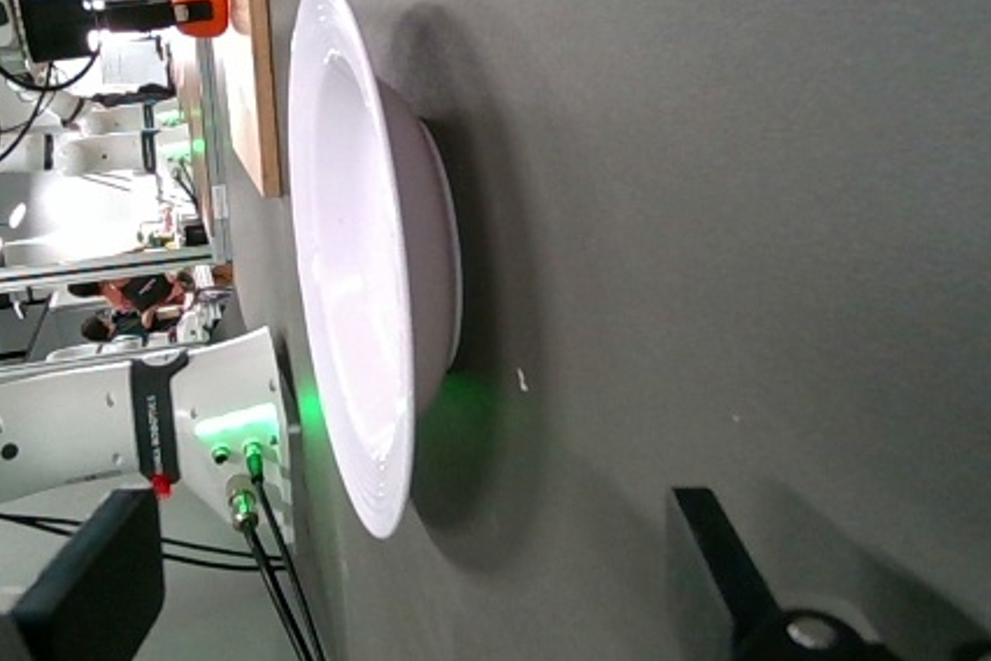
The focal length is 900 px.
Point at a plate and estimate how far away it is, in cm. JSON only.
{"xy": [366, 261], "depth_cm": 40.8}
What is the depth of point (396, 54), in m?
0.372
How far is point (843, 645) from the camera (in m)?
0.102
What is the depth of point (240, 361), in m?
0.903
